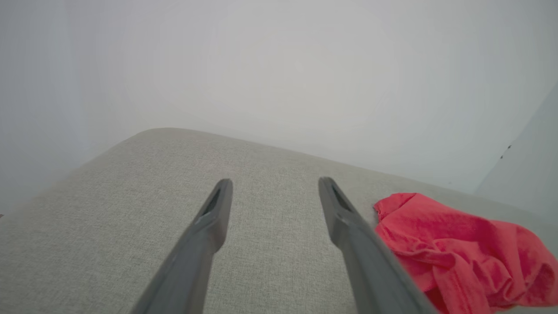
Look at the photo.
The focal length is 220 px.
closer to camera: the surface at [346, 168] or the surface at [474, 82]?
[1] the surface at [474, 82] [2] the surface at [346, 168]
[2]
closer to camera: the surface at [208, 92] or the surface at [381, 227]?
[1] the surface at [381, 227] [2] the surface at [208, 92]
[1]
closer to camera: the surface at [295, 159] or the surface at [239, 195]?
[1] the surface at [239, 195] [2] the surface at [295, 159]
[1]
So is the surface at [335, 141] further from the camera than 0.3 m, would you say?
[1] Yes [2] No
[1]
